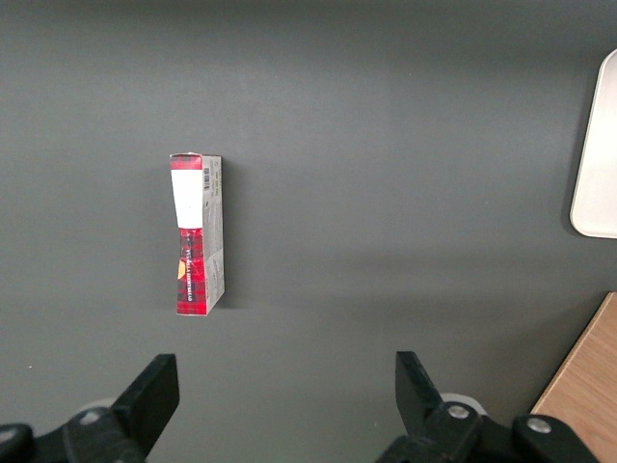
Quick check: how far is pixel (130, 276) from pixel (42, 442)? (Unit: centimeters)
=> Approximately 51cm
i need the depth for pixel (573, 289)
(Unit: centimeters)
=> Approximately 56cm
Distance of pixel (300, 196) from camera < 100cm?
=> Yes
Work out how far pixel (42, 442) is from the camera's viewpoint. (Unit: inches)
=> Approximately 4in
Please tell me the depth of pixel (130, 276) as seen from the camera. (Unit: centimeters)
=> Approximately 56cm
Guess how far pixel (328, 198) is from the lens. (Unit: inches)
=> Approximately 21in
